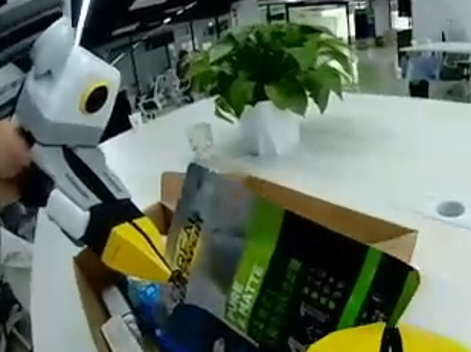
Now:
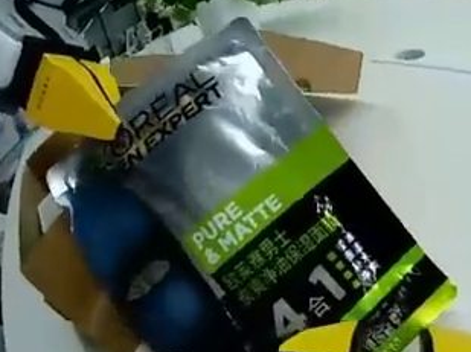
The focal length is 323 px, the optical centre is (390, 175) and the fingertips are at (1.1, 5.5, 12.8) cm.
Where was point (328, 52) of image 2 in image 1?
[385, 227]
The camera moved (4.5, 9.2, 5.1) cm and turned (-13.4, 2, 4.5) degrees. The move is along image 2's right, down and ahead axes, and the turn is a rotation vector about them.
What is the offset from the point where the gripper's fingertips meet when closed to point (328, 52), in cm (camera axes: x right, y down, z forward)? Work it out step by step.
Same point in image 1: (385, 227)
Lens distortion: too large to triangulate
Depth by eye ≈ 24.1 cm
Right of the camera ≈ -4.9 cm
Down from the camera ≈ -9.8 cm
From the fingertips = (right, down, depth) - fingertips = (-4.9, -9.8, 24.1) - (1.1, 5.5, 12.8) = (-6.0, -15.3, 11.3) cm
Between the fingers? no
